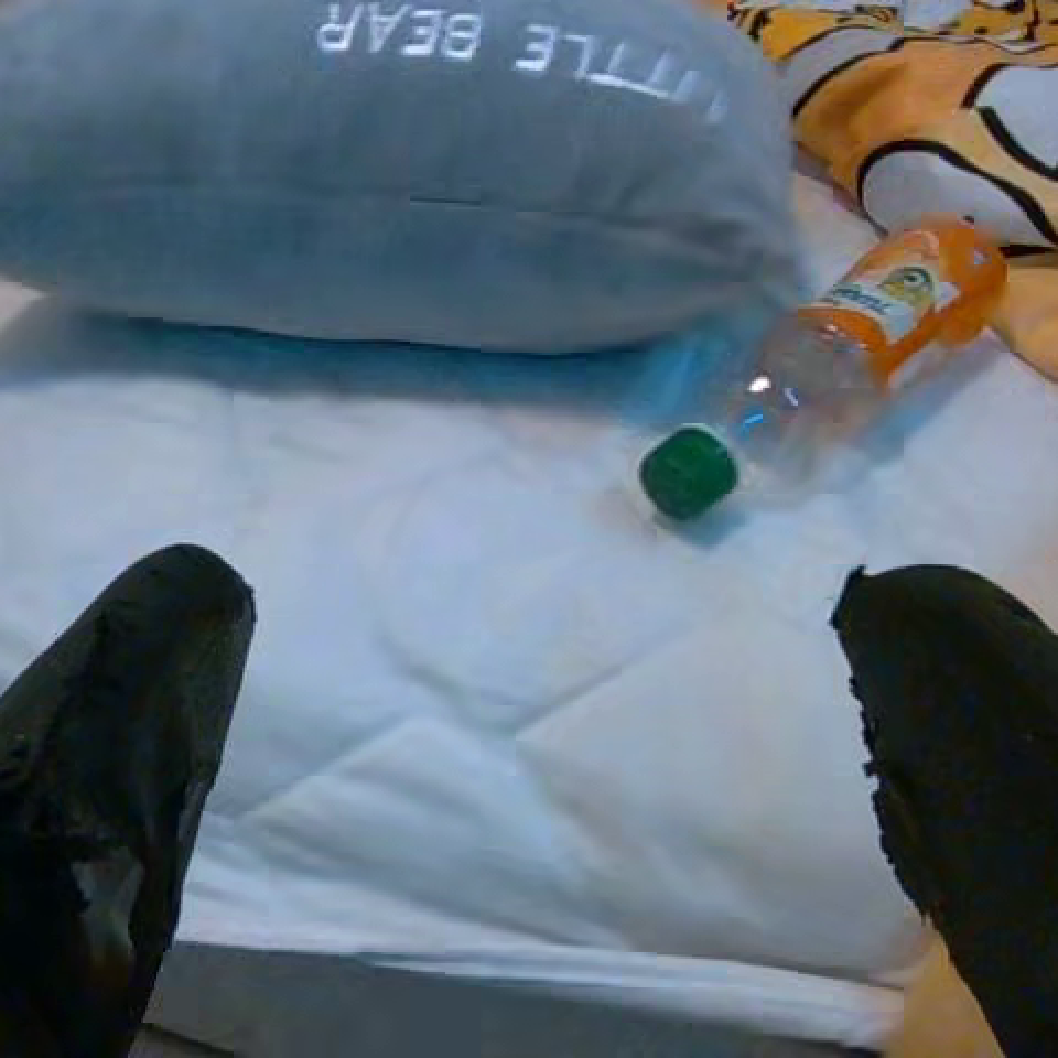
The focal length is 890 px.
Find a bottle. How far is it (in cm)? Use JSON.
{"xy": [924, 292], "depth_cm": 34.2}
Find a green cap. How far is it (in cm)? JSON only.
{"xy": [688, 472], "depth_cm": 31.0}
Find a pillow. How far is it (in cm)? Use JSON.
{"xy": [483, 175], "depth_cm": 31.5}
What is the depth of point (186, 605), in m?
0.085
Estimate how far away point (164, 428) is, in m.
0.401
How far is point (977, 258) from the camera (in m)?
0.352
